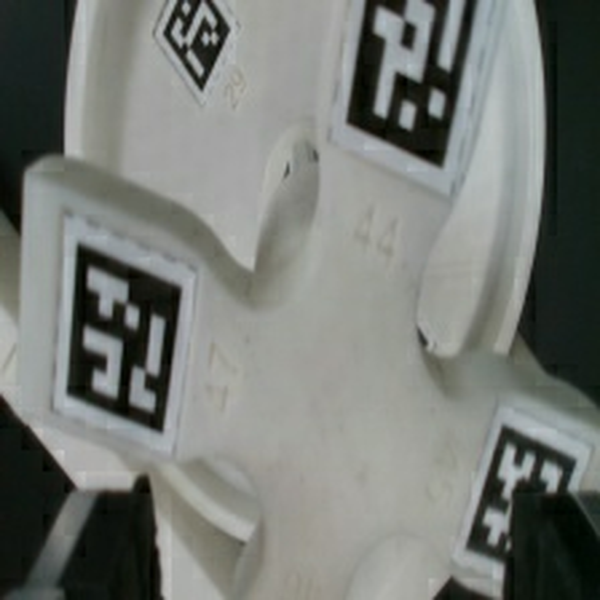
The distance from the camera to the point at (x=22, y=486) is 22.6 centimetres.
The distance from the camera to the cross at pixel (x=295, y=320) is 8.8 centimetres.
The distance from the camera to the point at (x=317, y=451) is 9.4 centimetres.
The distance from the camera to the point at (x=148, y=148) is 18.9 centimetres.
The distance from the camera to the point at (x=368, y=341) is 9.0 centimetres.
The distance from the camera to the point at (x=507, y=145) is 19.1 centimetres.
